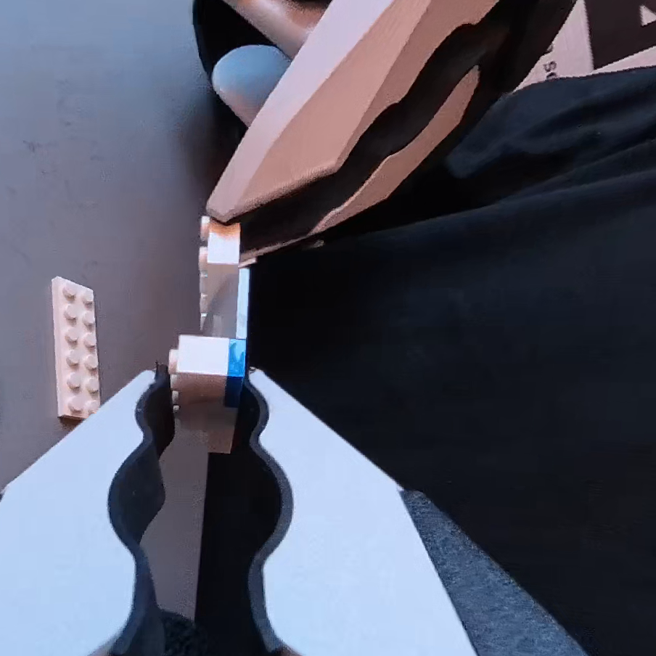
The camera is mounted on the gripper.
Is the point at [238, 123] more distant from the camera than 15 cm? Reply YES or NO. YES
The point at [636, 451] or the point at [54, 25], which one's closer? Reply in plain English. Checking the point at [54, 25] against the point at [636, 451], the one with less depth is the point at [54, 25].
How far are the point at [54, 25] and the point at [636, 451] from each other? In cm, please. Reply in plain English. The actual distance between the point at [54, 25] and the point at [636, 451] is close to 29 cm.
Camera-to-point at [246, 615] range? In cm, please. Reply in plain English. The point at [246, 615] has a depth from the camera of 21 cm.
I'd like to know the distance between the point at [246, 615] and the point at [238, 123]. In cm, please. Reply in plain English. From the point at [246, 615] to the point at [238, 123] it is 27 cm.
